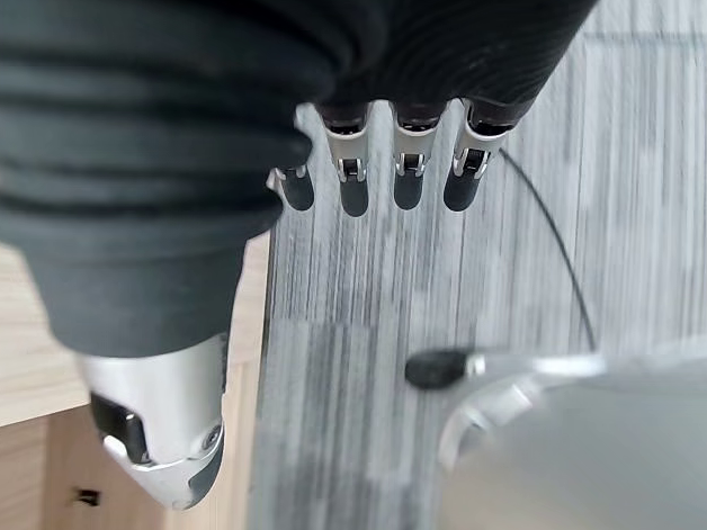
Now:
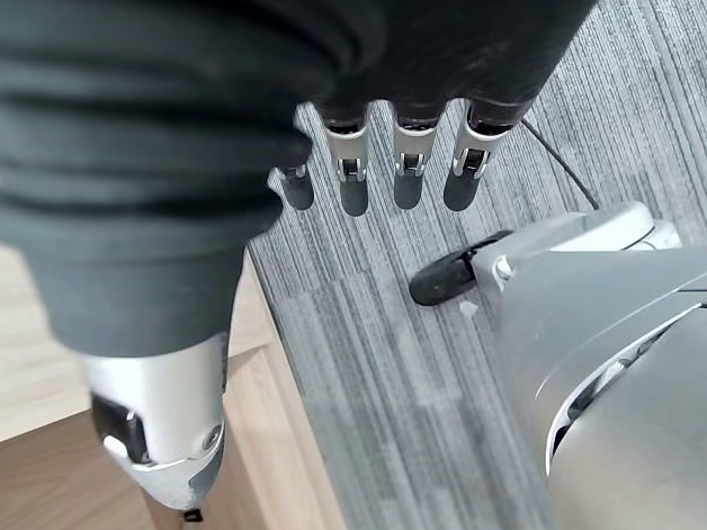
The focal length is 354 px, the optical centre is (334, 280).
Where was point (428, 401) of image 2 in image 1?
[377, 475]
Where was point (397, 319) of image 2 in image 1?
[382, 385]
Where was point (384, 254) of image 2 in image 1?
[395, 320]
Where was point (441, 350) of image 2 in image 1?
[410, 433]
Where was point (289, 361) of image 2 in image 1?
[260, 380]
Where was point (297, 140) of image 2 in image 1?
on the gripper
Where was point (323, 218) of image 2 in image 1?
[354, 262]
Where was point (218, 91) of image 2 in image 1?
on the gripper
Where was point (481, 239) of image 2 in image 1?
[489, 348]
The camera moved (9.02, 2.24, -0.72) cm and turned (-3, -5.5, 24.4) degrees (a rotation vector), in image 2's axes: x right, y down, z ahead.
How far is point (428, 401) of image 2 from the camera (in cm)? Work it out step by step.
Same point in image 1: (377, 475)
Lens distortion: small
Corrected for the turn = (377, 475) rotated by (3, 5.5, -24.4) degrees = (483, 415)
Parallax in x = 483 − 428 = 55 px
Pixels from centre = 483 − 334 = 149 px
Depth = (focal length × move right − pixels from centre × move ahead) / parallax = (354 × 9.02 − 149 × (-0.72)) / 55 = (3193.08 − (-107.28)) / 55 = 3300.36 / 55 = 60.0 cm
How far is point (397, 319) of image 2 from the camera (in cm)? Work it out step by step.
Same point in image 1: (382, 385)
Lens distortion: small
Corrected for the turn = (382, 385) rotated by (3, 5.5, -24.4) degrees = (451, 331)
Parallax in x = 451 − 397 = 54 px
Pixels from centre = 451 − 334 = 117 px
Depth = (focal length × move right − pixels from centre × move ahead) / parallax = (354 × 9.02 − 117 × (-0.72)) / 54 = (3193.08 − (-84.24)) / 54 = 3277.32 / 54 = 60.7 cm
